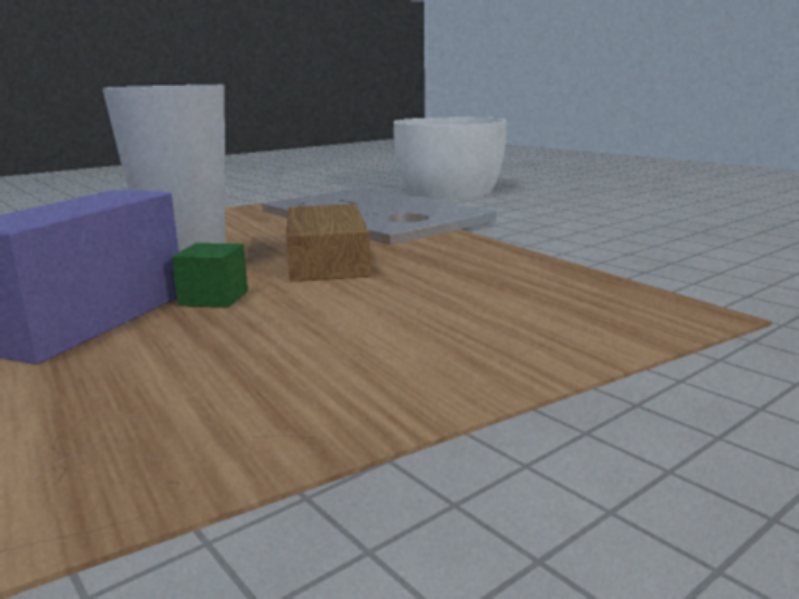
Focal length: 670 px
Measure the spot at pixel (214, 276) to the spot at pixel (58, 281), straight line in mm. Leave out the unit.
79
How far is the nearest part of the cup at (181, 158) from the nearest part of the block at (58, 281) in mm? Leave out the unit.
26
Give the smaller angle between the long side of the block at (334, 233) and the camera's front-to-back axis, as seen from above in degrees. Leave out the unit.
8
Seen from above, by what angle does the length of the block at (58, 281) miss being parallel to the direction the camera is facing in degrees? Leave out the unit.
21
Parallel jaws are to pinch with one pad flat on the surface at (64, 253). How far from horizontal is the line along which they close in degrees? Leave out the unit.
0
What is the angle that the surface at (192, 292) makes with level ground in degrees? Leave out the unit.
90
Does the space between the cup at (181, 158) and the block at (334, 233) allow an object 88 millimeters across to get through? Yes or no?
No
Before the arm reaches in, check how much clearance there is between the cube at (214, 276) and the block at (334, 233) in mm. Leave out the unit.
27
